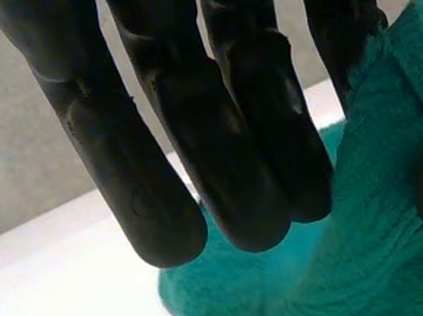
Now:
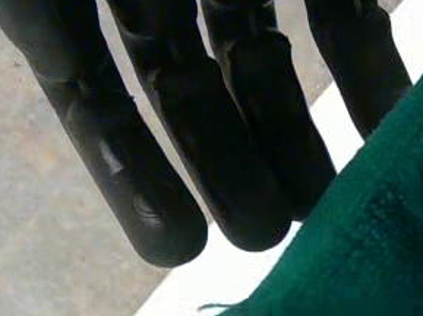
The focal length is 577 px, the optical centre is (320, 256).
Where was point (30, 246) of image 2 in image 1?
[9, 115]
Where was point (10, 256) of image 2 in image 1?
out of view
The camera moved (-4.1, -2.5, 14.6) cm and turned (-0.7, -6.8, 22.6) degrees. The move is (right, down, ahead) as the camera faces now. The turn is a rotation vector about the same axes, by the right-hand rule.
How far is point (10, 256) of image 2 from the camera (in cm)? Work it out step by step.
In image 1: out of view, so can't triangulate
Estimated depth ≈ 48.5 cm
